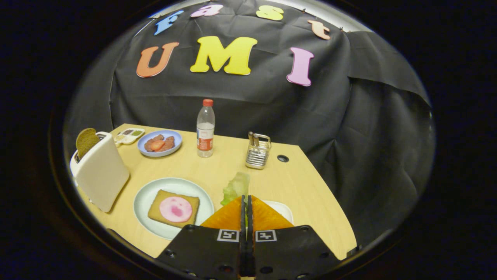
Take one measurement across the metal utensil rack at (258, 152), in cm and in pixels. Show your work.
Real span ≈ 7.7 cm
Opposite edges: (247, 149), (268, 152)
Apparent span = √((268 − 247)² + (152 − 149)²) = 21 px
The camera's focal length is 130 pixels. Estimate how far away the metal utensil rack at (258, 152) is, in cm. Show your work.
Distance from the camera = focal length × real span ÷ apparent span = 130 × 7.7 ÷ 21 = 47.7 cm
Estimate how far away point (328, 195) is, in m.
0.350
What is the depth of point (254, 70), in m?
0.610
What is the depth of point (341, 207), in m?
0.550
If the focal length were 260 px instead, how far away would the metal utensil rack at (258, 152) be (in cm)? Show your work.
Distance from the camera = focal length × real span ÷ apparent span = 260 × 7.7 ÷ 21 = 95.3 cm
